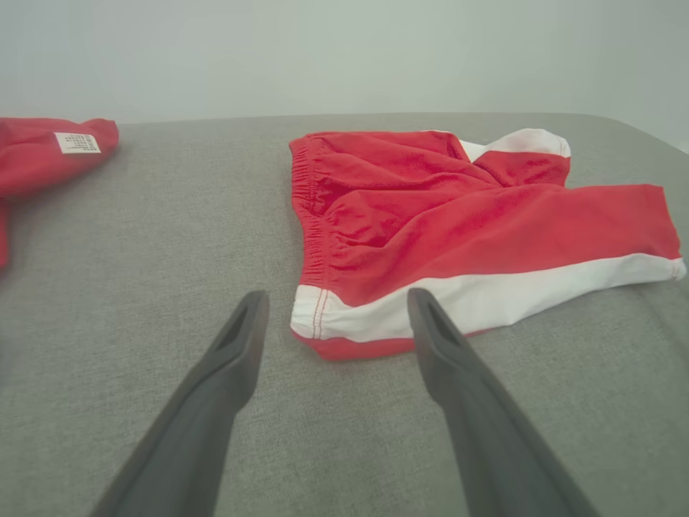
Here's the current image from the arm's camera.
Measured from the camera, pixel column 672, row 131 is 95.4 centimeters away.
The range offset of pixel column 69, row 57 beyond pixel column 355, row 342 is 29.2 centimeters.
Looking at pixel column 59, row 44 and pixel column 504, row 74, the camera sits closer to pixel column 59, row 44.
Measured from the camera, pixel column 266, row 60 is 56.5 centimeters away.
